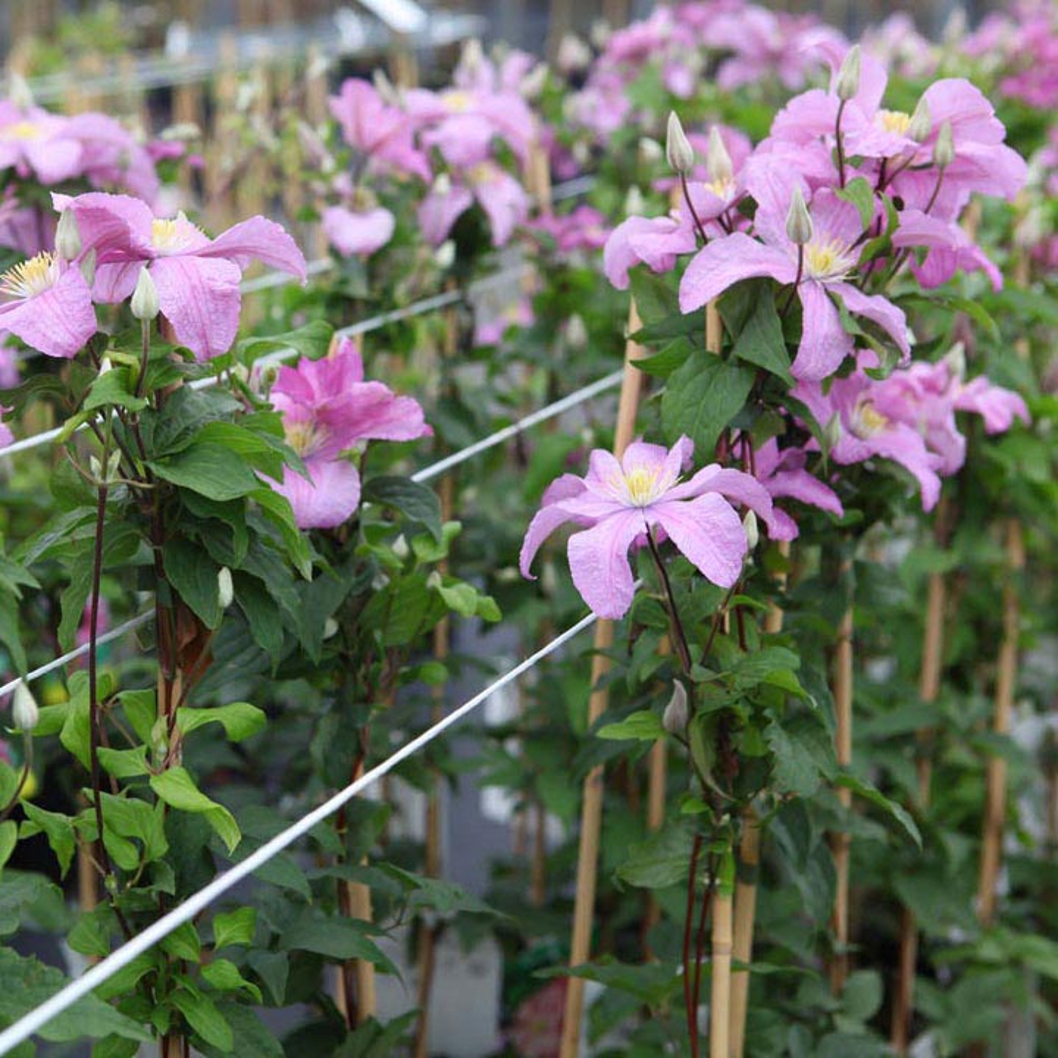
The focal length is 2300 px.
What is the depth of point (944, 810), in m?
1.782
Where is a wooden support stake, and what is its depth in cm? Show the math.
Pixel: (1001, 728)
Edge pixels: (986, 925), (1019, 522)
Size in the image = √((1019 - 986)² + (925 - 522)²) = 404 px
Real size ≈ 30.8 cm
Distance from the camera = focal length · real size / size in the image = 2300 · 30.8 / 404 = 175.3 cm
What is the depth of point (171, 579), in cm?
109.9
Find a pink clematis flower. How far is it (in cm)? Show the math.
Pixel: (642, 510)
Edge pixels: (525, 540), (769, 498)
Size in the image = √((769 - 525)² + (540 - 498)²) = 248 px
Real size ≈ 12.0 cm
Distance from the camera = focal length · real size / size in the image = 2300 · 12.0 / 248 = 111.3 cm
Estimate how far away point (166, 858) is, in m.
1.131
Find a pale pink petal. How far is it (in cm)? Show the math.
Pixel: (606, 563)
Edge pixels: (598, 614), (613, 515)
Size in the image = √((613 - 598)² + (614 - 515)²) = 100 px
Real size ≈ 4.8 cm
Distance from the camera = focal length · real size / size in the image = 2300 · 4.8 / 100 = 110.4 cm
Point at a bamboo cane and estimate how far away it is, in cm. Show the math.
Pixel: (926, 782)
Edge pixels: (900, 1051), (944, 504)
Size in the image = √((944 - 900)² + (1051 - 504)²) = 549 px
Real size ≈ 40.7 cm
Distance from the camera = focal length · real size / size in the image = 2300 · 40.7 / 549 = 170.5 cm
